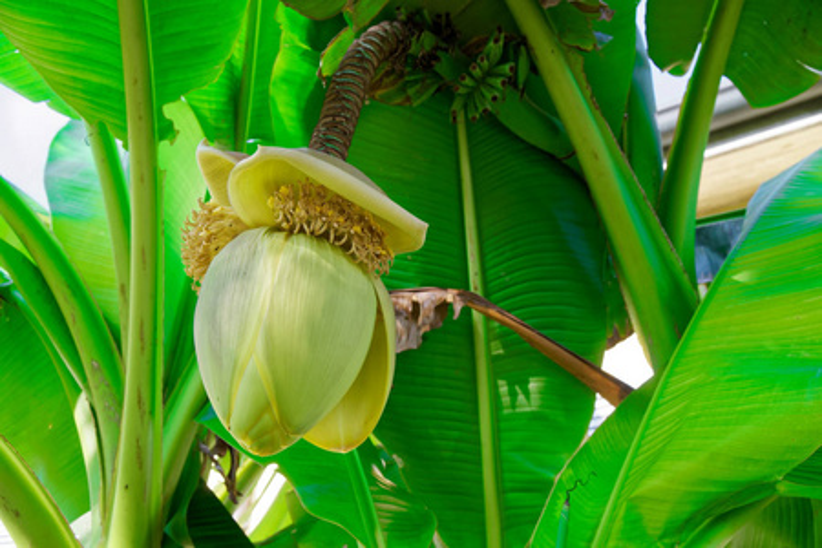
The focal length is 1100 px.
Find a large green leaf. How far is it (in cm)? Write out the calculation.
Position in the image: (83, 216)
Opposite edges: (61, 130), (115, 335)
Size in the image = sqrt((115 - 61)^2 + (335 - 130)^2) = 212 px
Real size ≈ 25.0 cm
Depth = focal length * real size / size in the image = 1100 * 25.0 / 212 = 129.7 cm
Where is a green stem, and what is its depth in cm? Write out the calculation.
Position in the image: (114, 209)
Opposite edges: (103, 123), (125, 346)
Size in the image = sqrt((125 - 103)^2 + (346 - 123)^2) = 224 px
Real size ≈ 23.6 cm
Depth = focal length * real size / size in the image = 1100 * 23.6 / 224 = 115.9 cm
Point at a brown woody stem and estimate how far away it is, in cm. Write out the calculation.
Position in the image: (528, 337)
Opposite edges: (393, 291), (629, 393)
Size in the image = sqrt((629 - 393)^2 + (393 - 291)^2) = 257 px
Real size ≈ 22.0 cm
Depth = focal length * real size / size in the image = 1100 * 22.0 / 257 = 94.2 cm
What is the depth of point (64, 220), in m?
1.283
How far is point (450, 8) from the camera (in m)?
1.078
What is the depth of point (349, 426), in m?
0.807
